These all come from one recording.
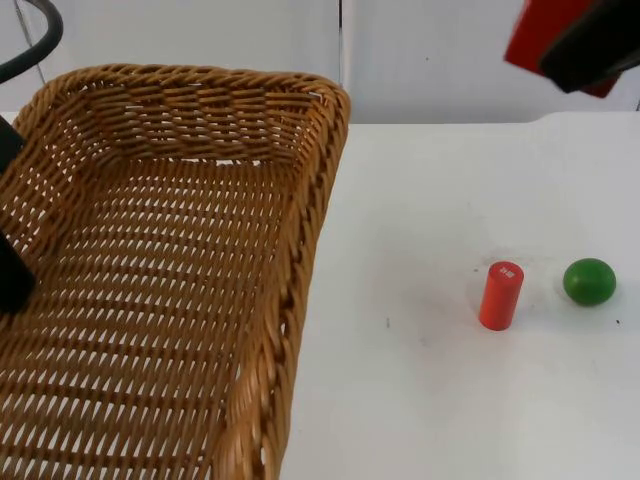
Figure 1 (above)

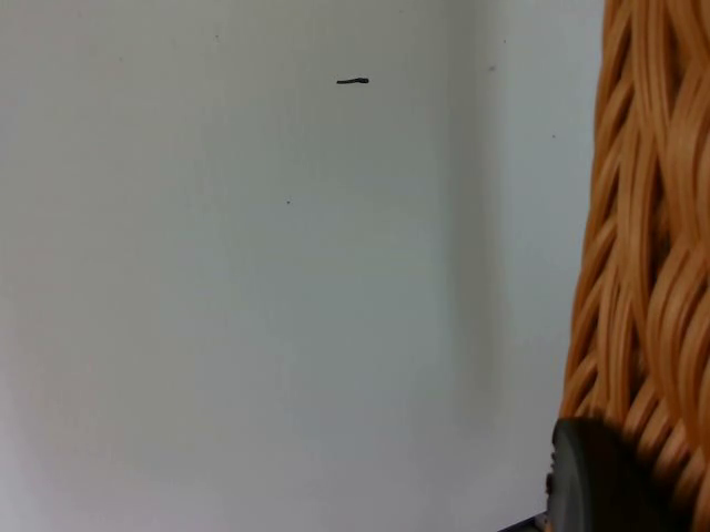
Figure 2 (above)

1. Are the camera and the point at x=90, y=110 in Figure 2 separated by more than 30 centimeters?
Nope.
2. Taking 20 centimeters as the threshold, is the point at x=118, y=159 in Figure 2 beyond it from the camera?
Yep.
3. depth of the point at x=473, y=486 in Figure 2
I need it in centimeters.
34.8 centimeters.
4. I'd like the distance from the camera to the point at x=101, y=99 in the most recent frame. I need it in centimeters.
24.8 centimeters.
